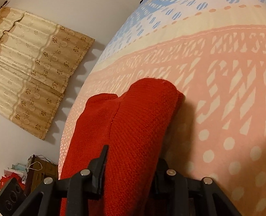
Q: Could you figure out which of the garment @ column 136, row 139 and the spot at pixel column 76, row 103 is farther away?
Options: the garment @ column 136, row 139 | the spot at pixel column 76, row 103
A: the spot at pixel column 76, row 103
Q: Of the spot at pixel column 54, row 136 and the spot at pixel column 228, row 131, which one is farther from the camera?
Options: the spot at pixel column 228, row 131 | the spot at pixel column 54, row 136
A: the spot at pixel column 54, row 136
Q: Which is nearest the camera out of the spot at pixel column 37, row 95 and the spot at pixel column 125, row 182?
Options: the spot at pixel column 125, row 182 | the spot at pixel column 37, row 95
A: the spot at pixel column 125, row 182
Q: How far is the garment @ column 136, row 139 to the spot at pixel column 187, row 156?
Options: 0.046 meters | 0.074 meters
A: 0.046 meters
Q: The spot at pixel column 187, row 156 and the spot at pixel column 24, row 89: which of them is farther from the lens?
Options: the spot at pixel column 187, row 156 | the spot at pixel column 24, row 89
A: the spot at pixel column 24, row 89
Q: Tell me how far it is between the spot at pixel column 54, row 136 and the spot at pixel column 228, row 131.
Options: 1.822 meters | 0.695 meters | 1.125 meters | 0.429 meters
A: 1.822 meters
